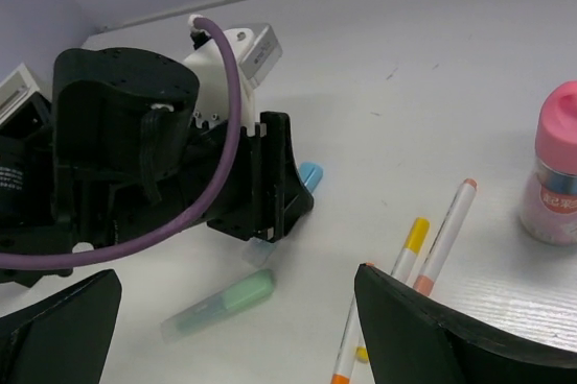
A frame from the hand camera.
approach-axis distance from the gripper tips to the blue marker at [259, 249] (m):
0.15
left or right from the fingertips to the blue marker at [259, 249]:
right
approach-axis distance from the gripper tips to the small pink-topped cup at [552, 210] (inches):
3
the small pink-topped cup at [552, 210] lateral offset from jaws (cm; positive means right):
19
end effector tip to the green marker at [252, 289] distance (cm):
22
